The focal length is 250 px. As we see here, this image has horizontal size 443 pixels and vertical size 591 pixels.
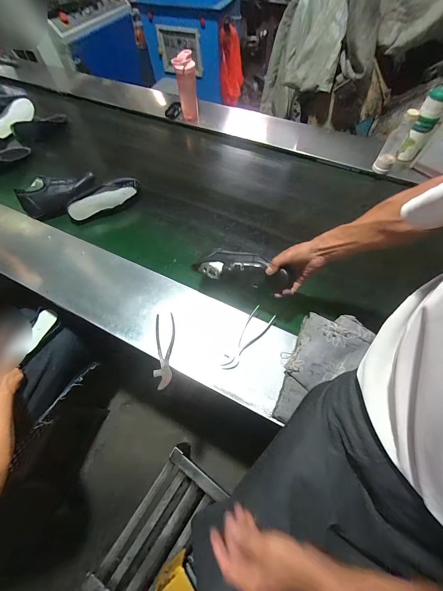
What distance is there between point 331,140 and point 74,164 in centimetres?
127.8

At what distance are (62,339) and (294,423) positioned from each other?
0.84 m

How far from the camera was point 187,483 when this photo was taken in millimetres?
923

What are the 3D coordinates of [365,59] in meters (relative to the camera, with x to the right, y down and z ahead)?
(0.609, -0.996, 1.046)

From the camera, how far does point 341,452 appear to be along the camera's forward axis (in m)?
0.42

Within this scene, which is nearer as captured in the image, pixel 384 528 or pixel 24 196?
pixel 384 528

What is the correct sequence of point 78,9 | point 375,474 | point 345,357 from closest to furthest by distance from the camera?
point 375,474 < point 345,357 < point 78,9

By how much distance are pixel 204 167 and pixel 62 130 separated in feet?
2.45

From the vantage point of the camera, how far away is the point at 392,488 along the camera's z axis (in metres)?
0.35

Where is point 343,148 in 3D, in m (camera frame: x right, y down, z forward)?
(0.564, -0.681, 1.149)

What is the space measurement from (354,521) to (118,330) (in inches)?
25.29

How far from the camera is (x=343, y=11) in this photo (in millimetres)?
1058

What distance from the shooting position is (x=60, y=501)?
96.9cm

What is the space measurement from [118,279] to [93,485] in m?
0.94

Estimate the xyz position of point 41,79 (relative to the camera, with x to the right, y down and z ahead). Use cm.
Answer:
(-125.3, -149.7, 172.2)

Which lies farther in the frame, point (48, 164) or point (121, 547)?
point (48, 164)

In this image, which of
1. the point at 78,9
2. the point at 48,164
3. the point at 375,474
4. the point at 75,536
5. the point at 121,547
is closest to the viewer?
the point at 375,474

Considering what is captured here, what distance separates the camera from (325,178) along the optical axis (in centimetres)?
106.1

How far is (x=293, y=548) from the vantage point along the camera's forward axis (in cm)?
33.0

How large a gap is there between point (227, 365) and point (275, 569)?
359 mm

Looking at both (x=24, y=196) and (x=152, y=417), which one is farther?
(x=152, y=417)

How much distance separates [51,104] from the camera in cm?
129.8

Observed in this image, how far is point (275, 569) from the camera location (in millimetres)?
318
